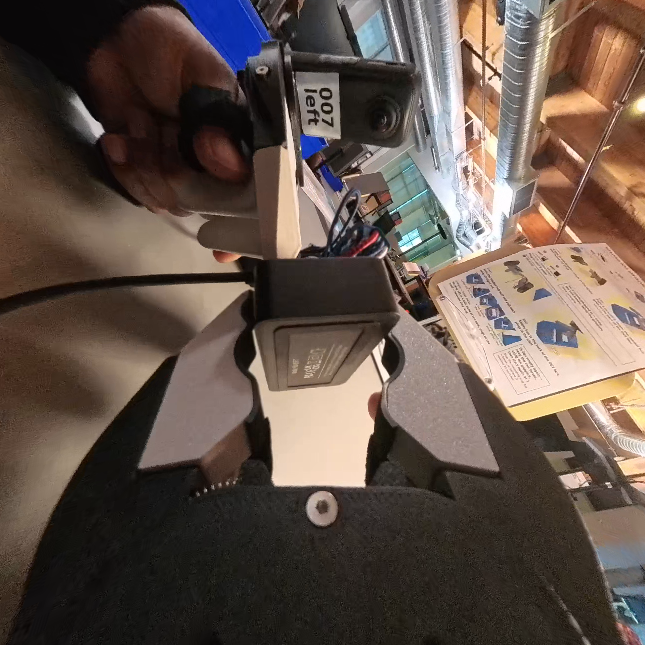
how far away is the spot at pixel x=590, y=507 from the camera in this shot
167.9 inches

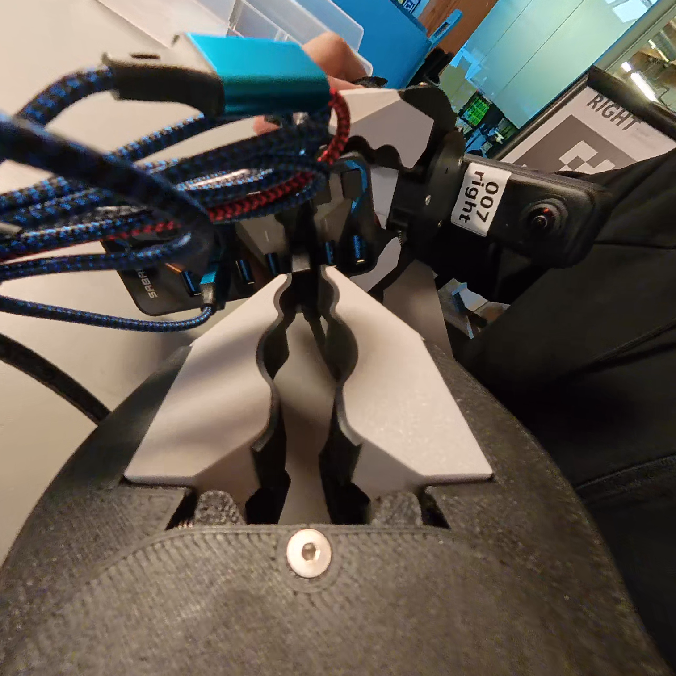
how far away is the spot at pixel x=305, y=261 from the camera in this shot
5.4 inches

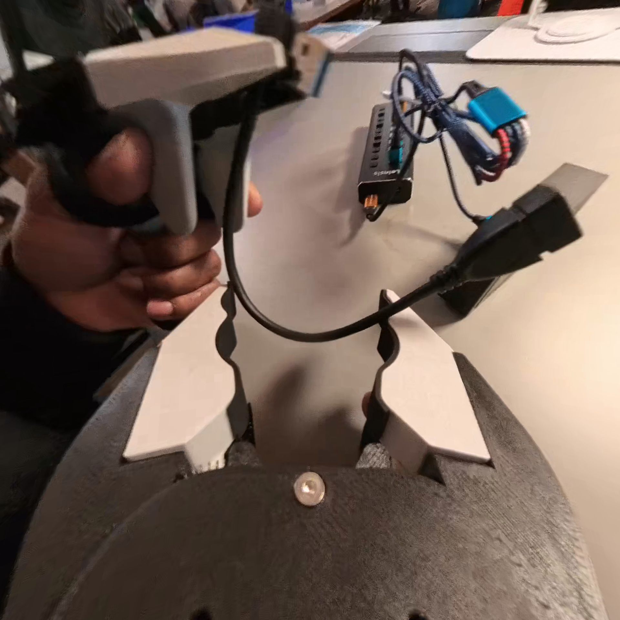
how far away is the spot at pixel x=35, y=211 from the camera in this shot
4.7 inches

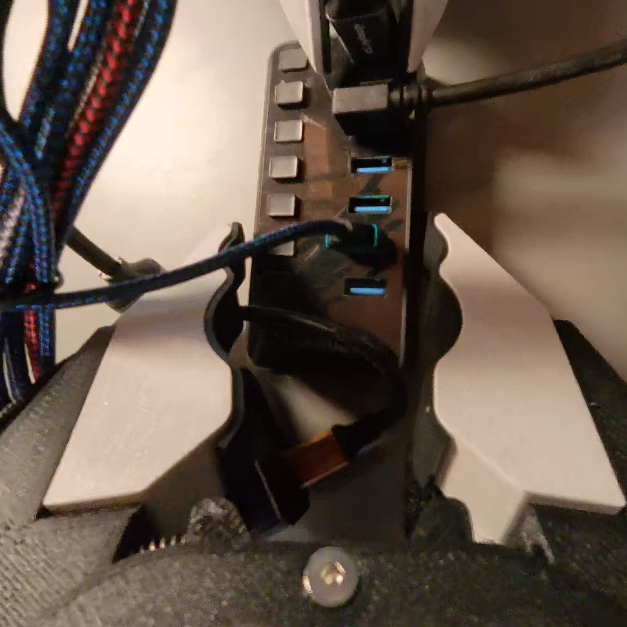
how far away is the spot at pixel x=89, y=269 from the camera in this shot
7.5 inches

